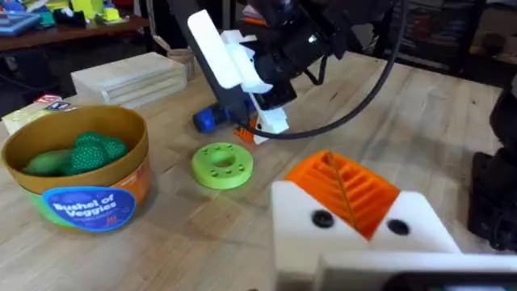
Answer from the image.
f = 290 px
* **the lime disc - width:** 9 centimetres
